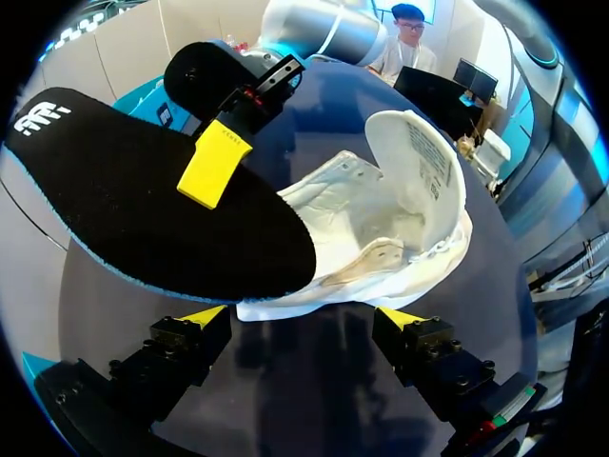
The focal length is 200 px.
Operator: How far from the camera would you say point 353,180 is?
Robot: Point 353,180 sits about 14.9 cm away.
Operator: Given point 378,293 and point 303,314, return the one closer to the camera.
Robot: Closer: point 378,293
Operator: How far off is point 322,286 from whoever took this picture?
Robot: 11.7 cm or so.
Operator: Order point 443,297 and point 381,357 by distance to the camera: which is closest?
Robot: Looks like point 381,357.
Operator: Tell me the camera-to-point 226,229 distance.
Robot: It's roughly 8.6 cm from the lens.
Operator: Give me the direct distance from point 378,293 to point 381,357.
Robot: About 8.0 cm, straight-line.
